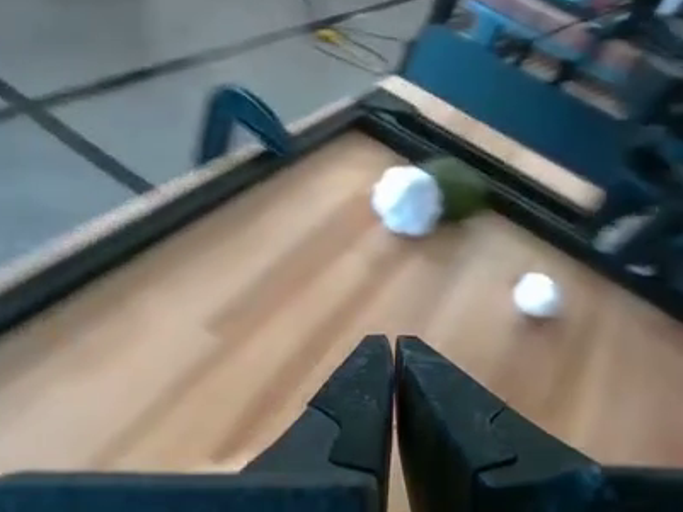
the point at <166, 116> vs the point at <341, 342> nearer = the point at <341, 342>
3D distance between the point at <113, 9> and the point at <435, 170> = 2.734 m
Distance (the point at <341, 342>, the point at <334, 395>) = 0.302 m
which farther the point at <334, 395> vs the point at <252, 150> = the point at <252, 150>
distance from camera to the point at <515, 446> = 0.062 m
